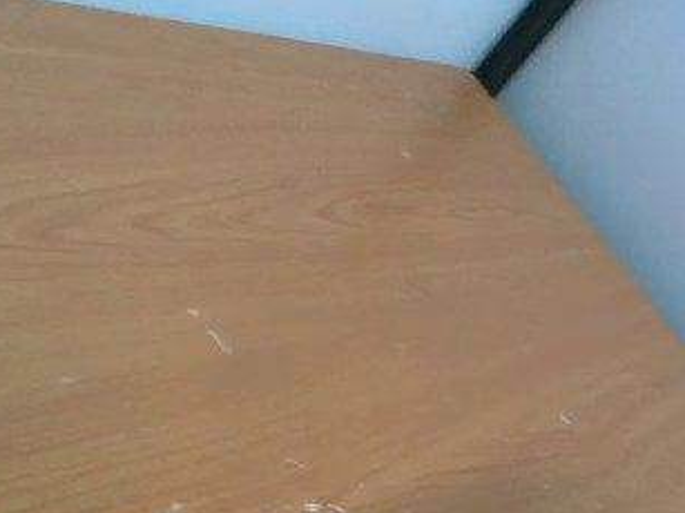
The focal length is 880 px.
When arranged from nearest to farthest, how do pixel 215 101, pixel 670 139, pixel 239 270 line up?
pixel 239 270, pixel 215 101, pixel 670 139

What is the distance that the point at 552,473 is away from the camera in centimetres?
55.2

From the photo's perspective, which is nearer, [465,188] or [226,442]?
[226,442]

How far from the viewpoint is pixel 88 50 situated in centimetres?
58.3

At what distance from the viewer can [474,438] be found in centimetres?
53.2

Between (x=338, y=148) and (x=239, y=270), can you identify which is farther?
(x=338, y=148)

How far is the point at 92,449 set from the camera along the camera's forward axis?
38.1 centimetres

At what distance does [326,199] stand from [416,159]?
0.142m

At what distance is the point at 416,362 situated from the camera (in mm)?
553

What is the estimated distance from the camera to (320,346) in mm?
511

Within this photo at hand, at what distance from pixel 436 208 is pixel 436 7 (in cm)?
24.2

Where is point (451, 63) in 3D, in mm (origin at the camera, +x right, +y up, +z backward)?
(113, 197, -927)

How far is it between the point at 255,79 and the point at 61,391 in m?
0.350

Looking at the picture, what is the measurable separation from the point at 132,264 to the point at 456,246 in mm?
286

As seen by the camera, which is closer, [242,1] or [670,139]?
[242,1]

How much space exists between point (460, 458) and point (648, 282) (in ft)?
1.392

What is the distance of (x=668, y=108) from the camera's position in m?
0.843

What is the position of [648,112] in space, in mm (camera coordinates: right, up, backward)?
(296, 138, -857)

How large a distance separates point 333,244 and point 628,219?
0.405m

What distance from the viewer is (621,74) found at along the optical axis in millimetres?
875

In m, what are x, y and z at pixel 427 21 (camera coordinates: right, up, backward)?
(0.081, 0.220, -0.853)

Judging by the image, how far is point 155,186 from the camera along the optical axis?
527mm

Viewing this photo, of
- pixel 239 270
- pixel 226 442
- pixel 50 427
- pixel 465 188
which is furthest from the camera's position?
pixel 465 188
